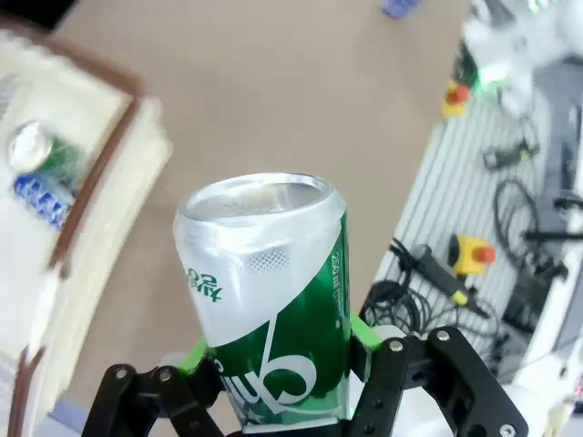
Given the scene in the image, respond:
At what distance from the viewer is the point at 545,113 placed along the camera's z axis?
78.9 cm

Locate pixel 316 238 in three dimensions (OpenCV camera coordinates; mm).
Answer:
(6, 3, 87)

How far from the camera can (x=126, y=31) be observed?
367mm

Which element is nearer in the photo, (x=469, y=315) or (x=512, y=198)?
(x=469, y=315)

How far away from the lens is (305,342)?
9.6 cm

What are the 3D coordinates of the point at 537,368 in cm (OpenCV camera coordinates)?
(67.2, 39.4, 66.7)

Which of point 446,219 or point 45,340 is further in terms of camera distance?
point 446,219

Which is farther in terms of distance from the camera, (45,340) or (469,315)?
(469,315)

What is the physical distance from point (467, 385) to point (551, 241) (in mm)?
657

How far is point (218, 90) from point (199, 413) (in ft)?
1.346

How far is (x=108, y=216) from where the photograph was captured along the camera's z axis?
10.06 inches

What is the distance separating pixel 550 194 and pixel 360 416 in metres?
1.038

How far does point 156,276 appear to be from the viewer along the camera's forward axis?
15.54 inches

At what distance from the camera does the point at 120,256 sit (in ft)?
1.250

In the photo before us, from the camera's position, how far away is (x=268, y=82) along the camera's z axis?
42.6 centimetres

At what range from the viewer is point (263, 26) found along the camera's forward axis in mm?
421

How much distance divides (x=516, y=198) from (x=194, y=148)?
2.640 feet

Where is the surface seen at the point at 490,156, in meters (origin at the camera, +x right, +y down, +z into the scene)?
(0.475, -0.167, 0.687)

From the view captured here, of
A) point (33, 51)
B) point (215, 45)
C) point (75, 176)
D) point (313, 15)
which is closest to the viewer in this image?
point (33, 51)

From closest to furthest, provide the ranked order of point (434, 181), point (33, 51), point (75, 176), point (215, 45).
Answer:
point (33, 51) → point (75, 176) → point (215, 45) → point (434, 181)

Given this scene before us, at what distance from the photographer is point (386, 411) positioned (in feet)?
0.242

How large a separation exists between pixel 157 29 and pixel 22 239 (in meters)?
0.345

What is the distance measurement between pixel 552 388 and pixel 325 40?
43.88 inches
